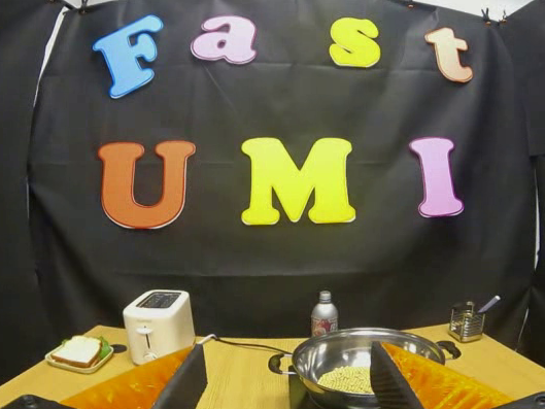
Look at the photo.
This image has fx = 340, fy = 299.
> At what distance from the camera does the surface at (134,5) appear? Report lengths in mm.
Depth: 1029 mm.
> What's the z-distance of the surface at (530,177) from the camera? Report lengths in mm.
I'd say 947 mm.
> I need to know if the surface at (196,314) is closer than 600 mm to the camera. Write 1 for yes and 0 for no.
0
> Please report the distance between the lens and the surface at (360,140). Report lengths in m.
It's 1.026 m away.
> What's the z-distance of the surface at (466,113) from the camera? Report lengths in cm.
99.9 cm or so.
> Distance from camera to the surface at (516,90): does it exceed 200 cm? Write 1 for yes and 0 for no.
0
